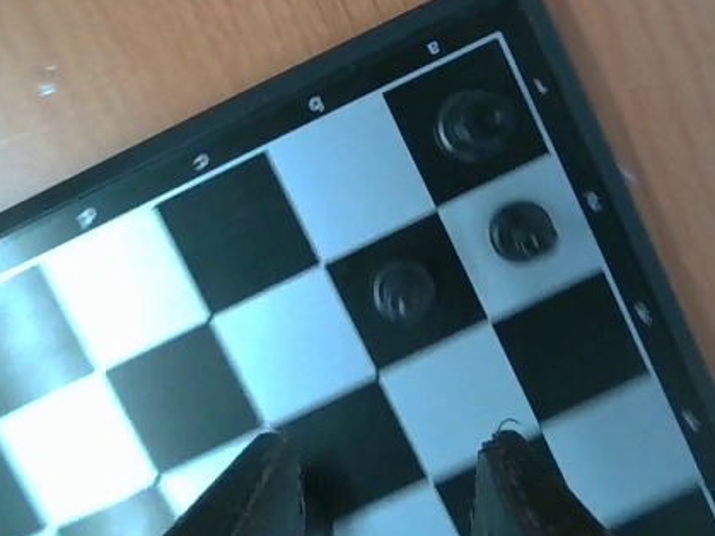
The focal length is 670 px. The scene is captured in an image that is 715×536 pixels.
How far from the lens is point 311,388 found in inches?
6.79

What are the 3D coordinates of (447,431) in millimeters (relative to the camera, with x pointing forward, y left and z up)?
(174, -23, -42)

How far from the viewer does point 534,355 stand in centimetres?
17.1

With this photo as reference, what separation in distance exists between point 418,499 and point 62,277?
0.107 m

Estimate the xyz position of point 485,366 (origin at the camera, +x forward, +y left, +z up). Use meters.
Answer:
(0.171, -0.033, -0.025)

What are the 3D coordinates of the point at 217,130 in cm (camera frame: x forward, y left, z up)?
(16.4, 3.4, 3.4)

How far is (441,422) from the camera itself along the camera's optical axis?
173 millimetres

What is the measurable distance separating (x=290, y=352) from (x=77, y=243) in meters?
0.060

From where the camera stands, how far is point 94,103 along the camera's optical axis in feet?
0.589

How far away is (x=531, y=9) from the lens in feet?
0.518

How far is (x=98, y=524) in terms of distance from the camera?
0.588 feet

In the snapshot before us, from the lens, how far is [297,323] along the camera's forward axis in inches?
6.70

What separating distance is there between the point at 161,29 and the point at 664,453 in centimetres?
17.3

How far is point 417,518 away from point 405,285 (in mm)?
62

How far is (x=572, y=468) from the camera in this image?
17.5 cm

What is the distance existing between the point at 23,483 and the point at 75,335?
42mm

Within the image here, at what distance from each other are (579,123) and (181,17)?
0.107 metres

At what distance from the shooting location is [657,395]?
172mm
